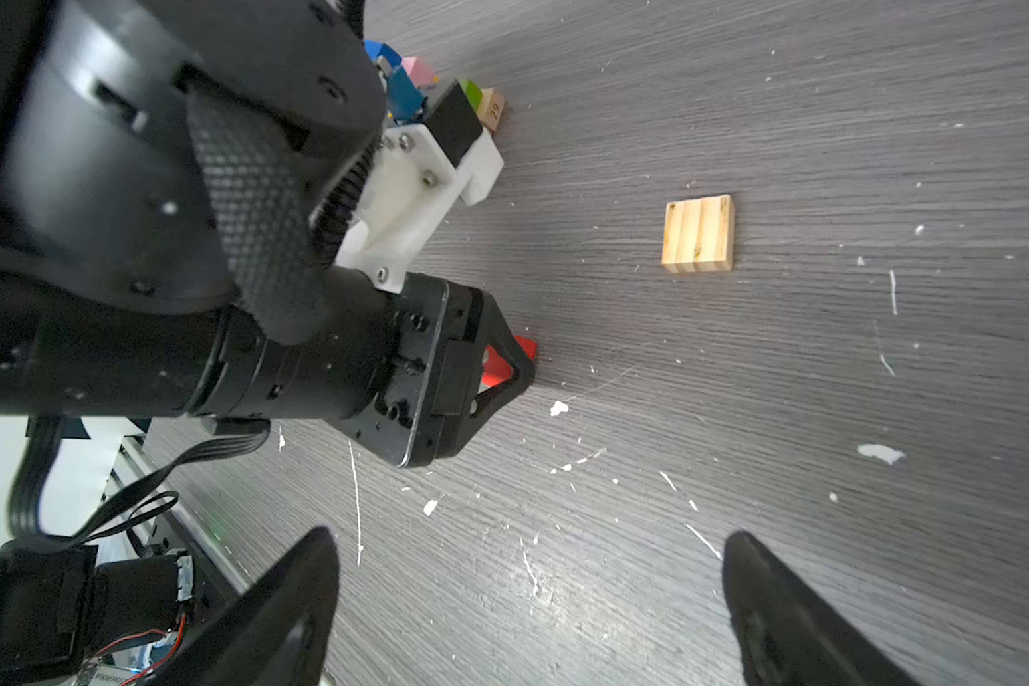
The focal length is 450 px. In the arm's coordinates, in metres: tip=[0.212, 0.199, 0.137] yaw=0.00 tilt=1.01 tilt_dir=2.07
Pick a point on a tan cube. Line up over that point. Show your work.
Tan cube: at (700, 220)
Where the gripper would land: (704, 514)
Offset right in the image: about 0.020 m
Offset up in the image: about 0.115 m
Image right, in the arm's axes = (cos(yaw), sin(yaw)) = (cos(0.00), sin(0.00)) = (1.000, 0.000)
Image up, in the arm's axes = (-sin(yaw), cos(yaw)) = (0.000, 1.000)
Move = offset right * image right + offset up * image up = 0.020 * (1.000, 0.000) + 0.115 * (0.000, 1.000) = (0.020, 0.115) m
Target = tip + move = (0.212, 0.199) + (0.020, 0.115) = (0.232, 0.314) m
Distance to move = sqrt(0.020^2 + 0.115^2) = 0.117 m
Lined up before moving (within 0.02 m)? 0.117 >= 0.02, so no
